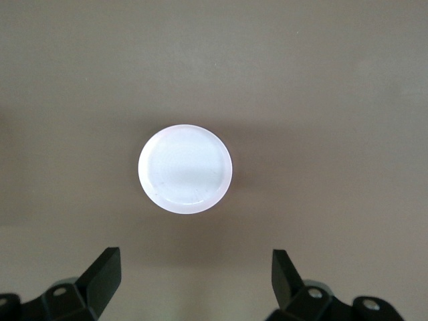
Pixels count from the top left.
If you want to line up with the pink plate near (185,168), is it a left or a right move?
I'm going with left.
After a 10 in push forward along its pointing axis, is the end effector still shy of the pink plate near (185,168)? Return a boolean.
true
